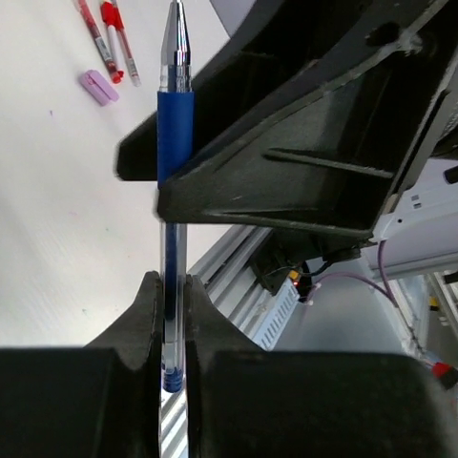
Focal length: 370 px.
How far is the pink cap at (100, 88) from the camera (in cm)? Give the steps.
Real size ≈ 4.1 cm
Endpoints: (85, 72), (111, 100)
Size in pixels = sqrt((111 - 85)^2 + (100 - 72)^2) = 38 px
Depth = focal length * real size / size in pixels = 370 * 4.1 / 38 = 39.9 cm
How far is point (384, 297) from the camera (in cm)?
88.7
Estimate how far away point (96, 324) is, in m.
0.354
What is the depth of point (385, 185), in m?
0.124
